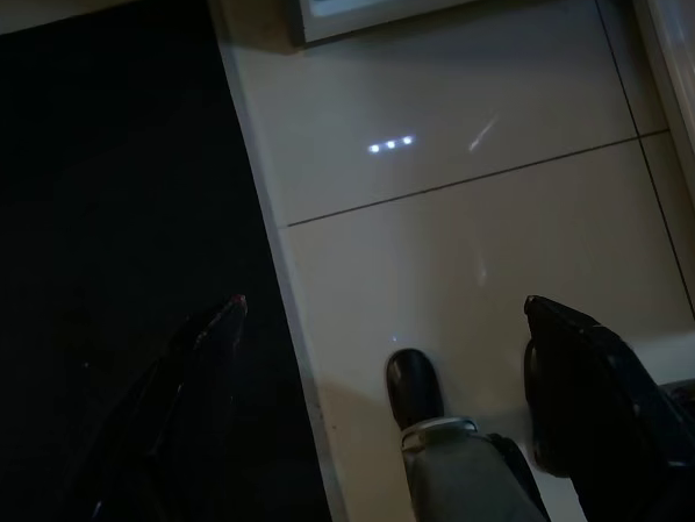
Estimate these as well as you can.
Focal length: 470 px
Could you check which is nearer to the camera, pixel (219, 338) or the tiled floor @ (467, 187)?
Pixel (219, 338).

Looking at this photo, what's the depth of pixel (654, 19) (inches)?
About 22.8 inches.

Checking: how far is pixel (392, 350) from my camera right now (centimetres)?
About 62.3 centimetres.

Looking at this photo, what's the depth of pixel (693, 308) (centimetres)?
About 59.3 centimetres.

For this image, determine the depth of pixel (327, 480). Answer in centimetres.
About 59.0 centimetres.

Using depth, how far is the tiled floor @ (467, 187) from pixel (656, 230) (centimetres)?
About 24.9 centimetres.

